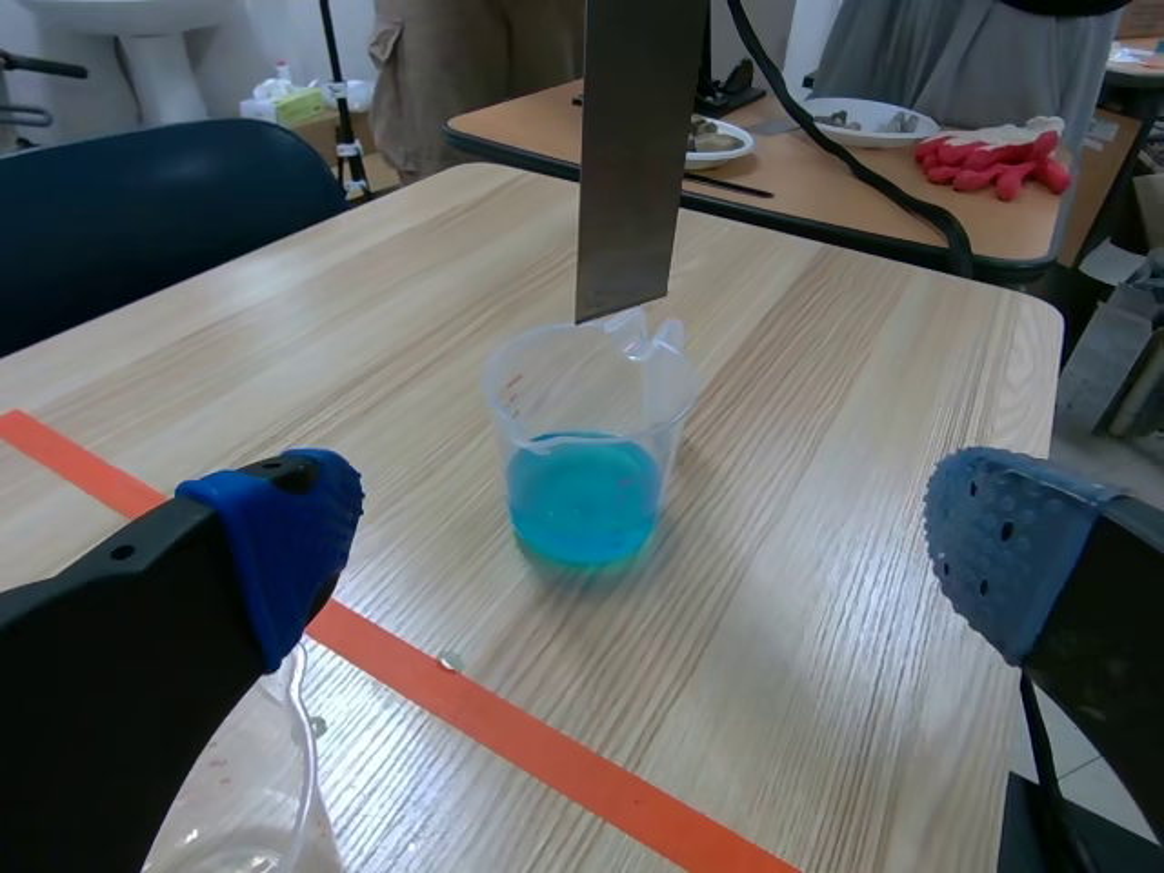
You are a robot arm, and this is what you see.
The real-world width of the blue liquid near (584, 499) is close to 7 cm.
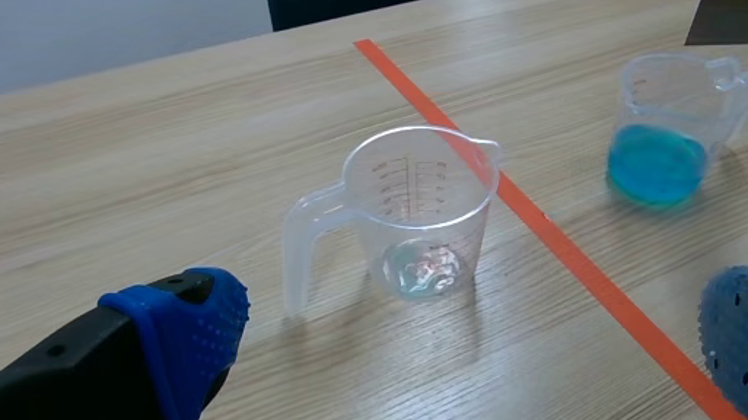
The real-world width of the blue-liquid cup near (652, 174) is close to 8 cm.
